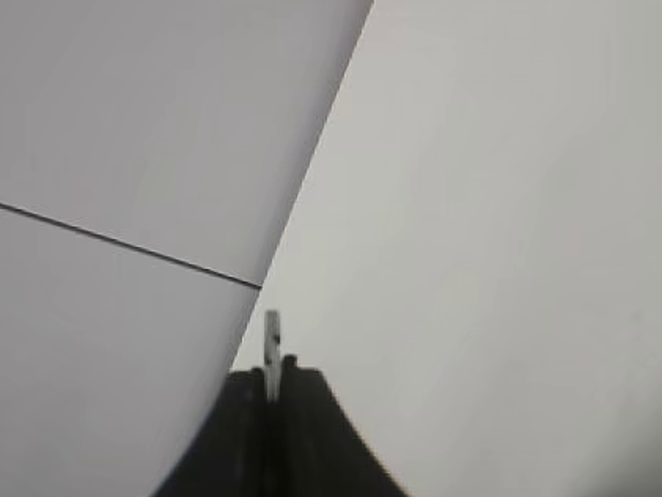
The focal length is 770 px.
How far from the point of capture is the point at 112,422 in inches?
27.58

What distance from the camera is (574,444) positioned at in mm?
263

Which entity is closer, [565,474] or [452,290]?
[565,474]

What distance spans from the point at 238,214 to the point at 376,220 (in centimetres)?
21.4

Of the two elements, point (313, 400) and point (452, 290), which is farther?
point (452, 290)

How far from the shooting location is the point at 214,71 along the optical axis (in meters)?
0.64

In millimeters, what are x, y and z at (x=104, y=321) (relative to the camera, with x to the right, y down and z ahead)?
(-200, 65, 671)

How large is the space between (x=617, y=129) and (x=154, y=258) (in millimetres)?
453

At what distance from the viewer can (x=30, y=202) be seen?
62.6 centimetres

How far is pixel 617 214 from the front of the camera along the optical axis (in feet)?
0.94

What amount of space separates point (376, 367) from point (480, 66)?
176mm

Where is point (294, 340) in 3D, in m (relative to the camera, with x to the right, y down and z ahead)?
(-0.027, 0.067, 0.563)

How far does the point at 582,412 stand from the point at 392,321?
6.61 inches

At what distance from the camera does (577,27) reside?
1.177 feet

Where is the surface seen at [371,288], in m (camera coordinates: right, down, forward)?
(0.024, 0.024, 0.466)

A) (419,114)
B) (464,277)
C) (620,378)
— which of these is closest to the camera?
(620,378)

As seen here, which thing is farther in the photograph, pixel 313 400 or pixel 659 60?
pixel 659 60

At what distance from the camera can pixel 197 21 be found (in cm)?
62.7

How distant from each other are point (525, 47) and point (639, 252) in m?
0.16

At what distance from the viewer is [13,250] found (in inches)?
24.83

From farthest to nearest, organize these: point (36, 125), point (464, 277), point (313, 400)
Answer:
point (36, 125) → point (464, 277) → point (313, 400)

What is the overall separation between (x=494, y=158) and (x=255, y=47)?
324 millimetres

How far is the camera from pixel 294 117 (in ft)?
2.21
